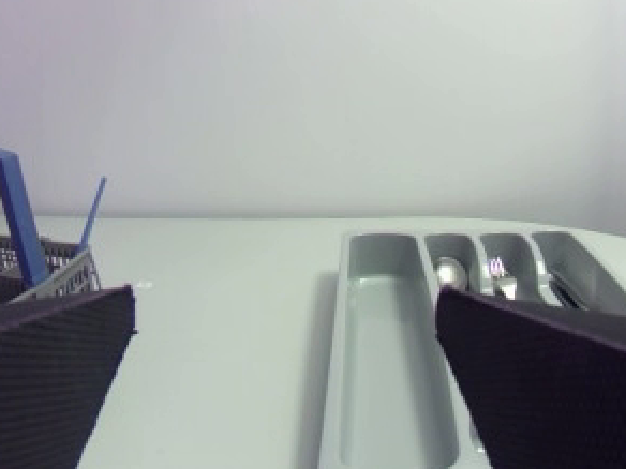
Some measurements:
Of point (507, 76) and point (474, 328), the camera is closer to point (474, 328).
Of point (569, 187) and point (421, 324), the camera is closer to point (421, 324).
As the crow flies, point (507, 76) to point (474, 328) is 77 cm.
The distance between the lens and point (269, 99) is 76 cm.
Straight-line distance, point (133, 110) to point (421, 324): 59 cm.
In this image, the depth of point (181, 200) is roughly 82 cm.
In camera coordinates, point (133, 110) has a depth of 77 cm.
